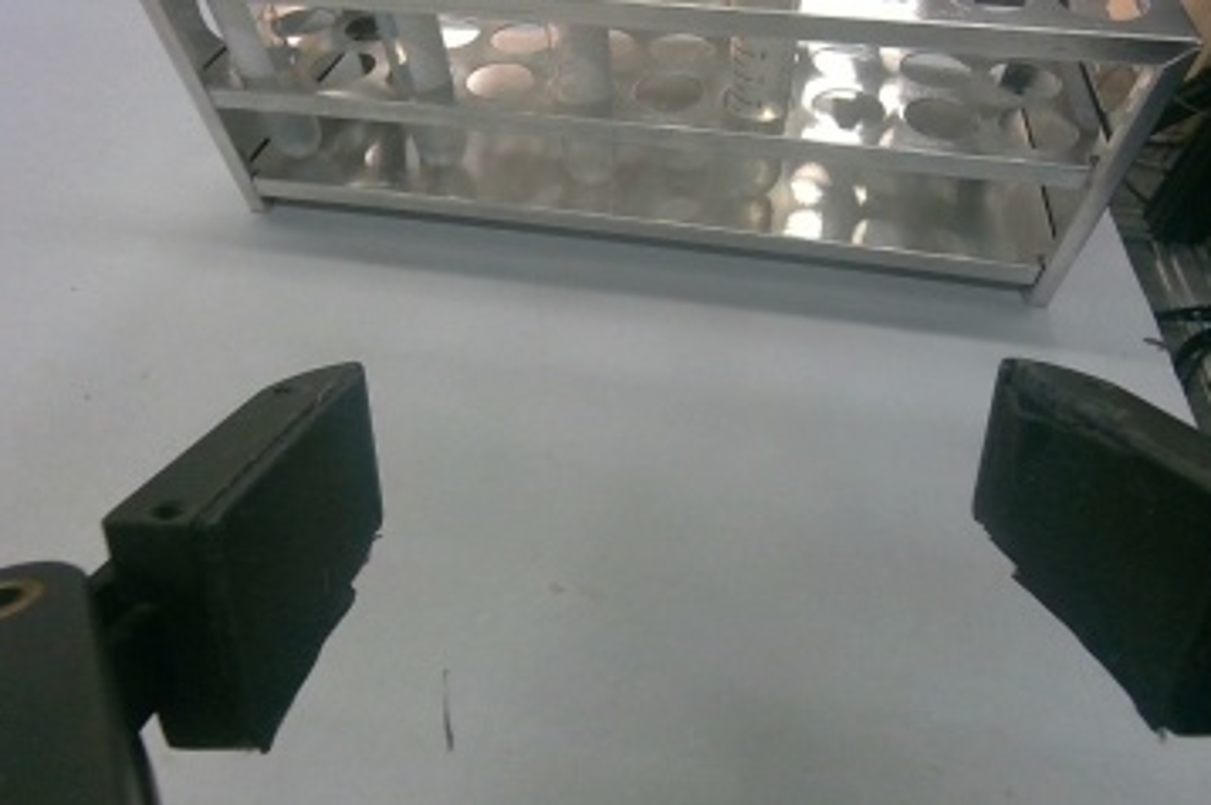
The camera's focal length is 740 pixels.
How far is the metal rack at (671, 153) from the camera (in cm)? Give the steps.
Actual size: about 24.0 cm
Opposite edges: (221, 152), (1131, 152)
Size in pixels = 1131 - 221 = 910 px
Depth = focal length * actual size / size in pixels = 740 * 24.0 / 910 = 19.5 cm
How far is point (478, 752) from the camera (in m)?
0.13
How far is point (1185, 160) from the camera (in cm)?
117.7
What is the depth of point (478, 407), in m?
0.18
